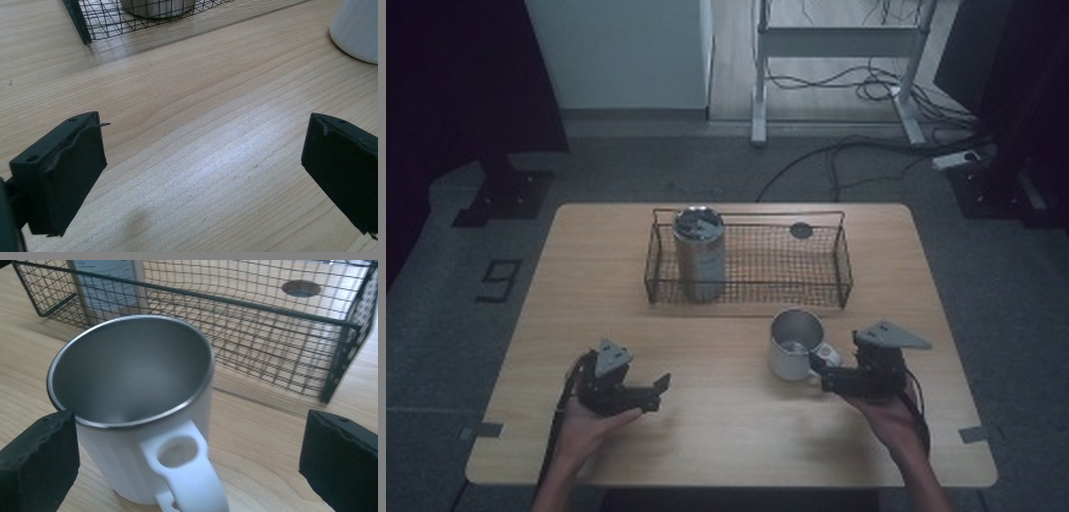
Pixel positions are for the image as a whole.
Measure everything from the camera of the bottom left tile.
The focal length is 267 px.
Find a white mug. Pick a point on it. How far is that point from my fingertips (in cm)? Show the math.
Where the fingertips would meet: pixel (187, 422), depth ≈ 11.2 cm
White mug: pixel (143, 425), depth ≈ 11.8 cm
Forward = object depth - fingertip depth = 11.8 - 11.2 = 0.6 cm
Right of the fingertips ≈ -1.9 cm
Down from the fingertips ≈ 0.2 cm
Distance = √(forward² + right² + down²) = √(0.6² + (-1.9)² + 0.2²) = 2.0 cm
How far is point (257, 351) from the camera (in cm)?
28.3
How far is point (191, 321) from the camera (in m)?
0.332
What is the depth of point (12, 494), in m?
0.060
